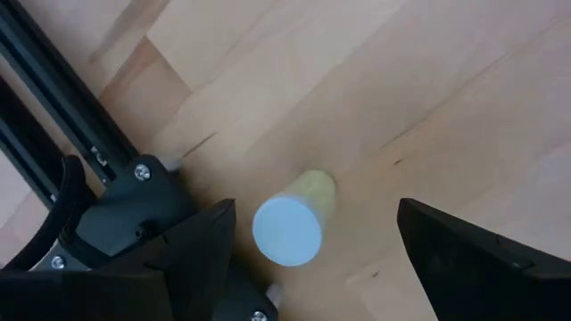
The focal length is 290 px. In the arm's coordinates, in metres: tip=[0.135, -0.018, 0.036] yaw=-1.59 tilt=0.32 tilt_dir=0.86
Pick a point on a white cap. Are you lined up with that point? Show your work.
White cap: at (286, 228)
Going straight down, the gripper lands at: (314, 213)
Offset right in the image ≈ -0.009 m
Offset up in the image ≈ -0.003 m
Image right, in the arm's axes = (cos(yaw), sin(yaw)) = (cos(-1.59), sin(-1.59)) = (-0.019, -1.000)
Image up, in the arm's axes = (-sin(yaw), cos(yaw)) = (1.000, -0.019)
Move = offset right × image right + offset up × image up = -0.009 × (-0.019, -1.000) + (-0.003) × (1.000, -0.019) = (-0.003, 0.009) m
Target = tip + move = (0.135, -0.018) + (-0.003, 0.009) = (0.132, -0.009) m
Length of the move = √((-0.003)² + 0.009²) = 0.009 m
Lined up (within 0.02 m)? 0.009 < 0.02, so yes
